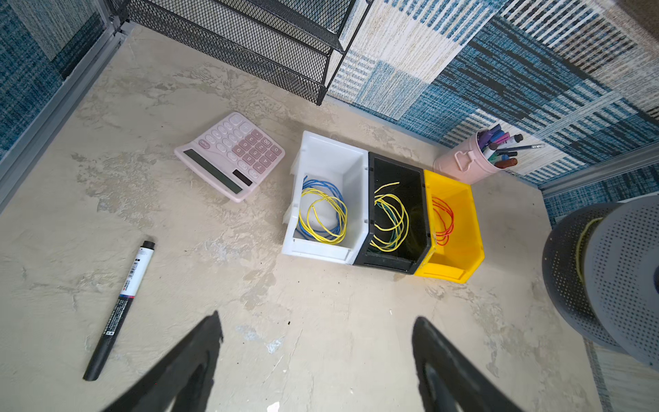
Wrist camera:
> Is the white bin seen at [330, 160] to the right of the parallel jaws? Reply YES or NO.
YES
> What should the robot do to move the black marker seen at [106, 342] to where the pink calculator seen at [234, 155] is? Give the distances along the camera's left/right, up/down and forward/back.
10.4 cm to the right; 22.1 cm up; 11.8 cm forward
> Look at the white bin seen at [330, 160]. Is the black marker seen at [106, 342] farther from the camera than that, or closer?
closer
